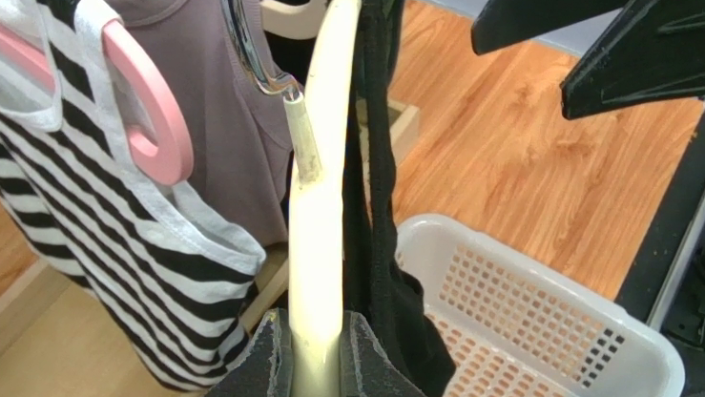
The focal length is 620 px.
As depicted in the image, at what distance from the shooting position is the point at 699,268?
64.5 centimetres

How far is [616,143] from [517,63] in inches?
6.94

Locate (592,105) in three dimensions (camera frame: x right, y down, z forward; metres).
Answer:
(0.083, -0.032, 0.222)

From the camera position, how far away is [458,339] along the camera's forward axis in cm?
61.4

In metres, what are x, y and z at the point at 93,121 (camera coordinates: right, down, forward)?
(-0.121, -0.035, 0.285)

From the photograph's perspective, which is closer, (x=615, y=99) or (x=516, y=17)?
(x=615, y=99)

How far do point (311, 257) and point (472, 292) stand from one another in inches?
19.02

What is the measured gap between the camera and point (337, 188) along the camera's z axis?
15.0cm

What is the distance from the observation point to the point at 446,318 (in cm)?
62.7

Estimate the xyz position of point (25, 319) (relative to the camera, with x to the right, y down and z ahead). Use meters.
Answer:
(-0.342, 0.126, 0.620)

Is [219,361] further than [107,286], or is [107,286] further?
[107,286]

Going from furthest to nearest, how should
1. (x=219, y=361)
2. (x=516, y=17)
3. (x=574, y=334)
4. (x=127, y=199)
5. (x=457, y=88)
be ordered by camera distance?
(x=457, y=88) > (x=574, y=334) > (x=219, y=361) > (x=127, y=199) > (x=516, y=17)

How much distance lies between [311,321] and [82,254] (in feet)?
1.35

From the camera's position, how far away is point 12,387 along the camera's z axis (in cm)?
58.5

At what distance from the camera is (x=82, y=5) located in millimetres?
223

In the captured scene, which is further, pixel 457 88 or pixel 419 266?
pixel 457 88

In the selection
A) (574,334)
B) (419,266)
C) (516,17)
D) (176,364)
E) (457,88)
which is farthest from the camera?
(457,88)

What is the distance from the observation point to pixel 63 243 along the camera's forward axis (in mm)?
541

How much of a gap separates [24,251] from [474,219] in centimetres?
51.7

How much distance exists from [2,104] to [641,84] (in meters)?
0.34

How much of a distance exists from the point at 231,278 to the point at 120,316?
21.3cm

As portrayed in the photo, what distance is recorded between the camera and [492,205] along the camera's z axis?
720 mm

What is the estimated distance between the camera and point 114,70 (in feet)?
0.77
